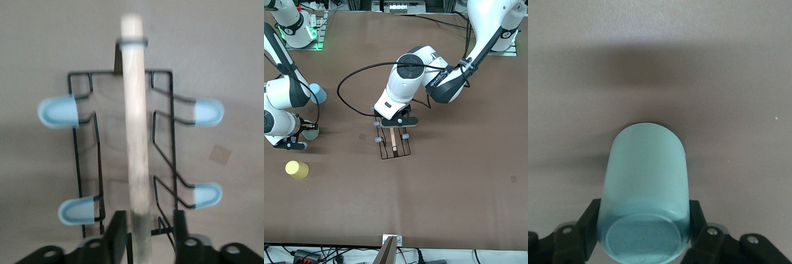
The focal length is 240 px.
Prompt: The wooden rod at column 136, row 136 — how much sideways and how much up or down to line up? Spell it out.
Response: left one centimetre, then up six centimetres

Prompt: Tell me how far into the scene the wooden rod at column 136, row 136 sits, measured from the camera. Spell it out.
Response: fifteen centimetres

